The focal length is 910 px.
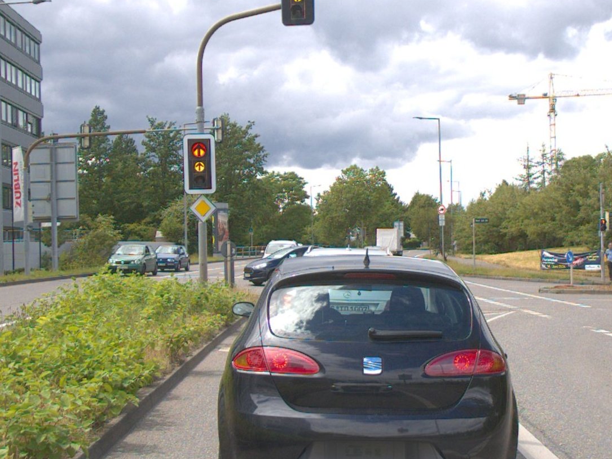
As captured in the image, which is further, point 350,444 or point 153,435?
point 153,435

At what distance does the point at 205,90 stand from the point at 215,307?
16.3 feet

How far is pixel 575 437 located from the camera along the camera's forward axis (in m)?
7.49

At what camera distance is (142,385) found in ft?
26.4

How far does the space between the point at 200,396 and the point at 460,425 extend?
5034 millimetres

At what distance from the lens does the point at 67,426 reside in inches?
254

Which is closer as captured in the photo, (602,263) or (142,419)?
(142,419)

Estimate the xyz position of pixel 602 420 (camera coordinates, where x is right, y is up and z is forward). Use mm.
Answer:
(2694, -1654, 8156)

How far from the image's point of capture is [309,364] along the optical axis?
16.0ft

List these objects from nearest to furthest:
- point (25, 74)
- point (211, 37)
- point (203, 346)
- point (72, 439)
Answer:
point (72, 439) → point (203, 346) → point (211, 37) → point (25, 74)

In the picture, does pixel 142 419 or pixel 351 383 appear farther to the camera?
pixel 142 419

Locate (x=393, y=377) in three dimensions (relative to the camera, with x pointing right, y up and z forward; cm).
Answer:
(45, -73, 471)

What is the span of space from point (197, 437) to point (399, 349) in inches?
122

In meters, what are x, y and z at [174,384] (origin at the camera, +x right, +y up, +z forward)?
(-1.39, -1.57, 9.66)

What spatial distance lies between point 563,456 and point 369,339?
2633 mm

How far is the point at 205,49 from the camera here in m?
18.7

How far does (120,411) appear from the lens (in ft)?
22.2

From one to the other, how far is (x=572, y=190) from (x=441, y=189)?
12.9 metres

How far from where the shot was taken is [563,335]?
637 inches

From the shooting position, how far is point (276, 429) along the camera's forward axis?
4795 millimetres

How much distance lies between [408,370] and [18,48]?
80.5m

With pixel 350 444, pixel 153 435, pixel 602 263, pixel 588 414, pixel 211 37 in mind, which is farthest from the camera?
pixel 602 263

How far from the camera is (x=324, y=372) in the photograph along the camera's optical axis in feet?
15.9
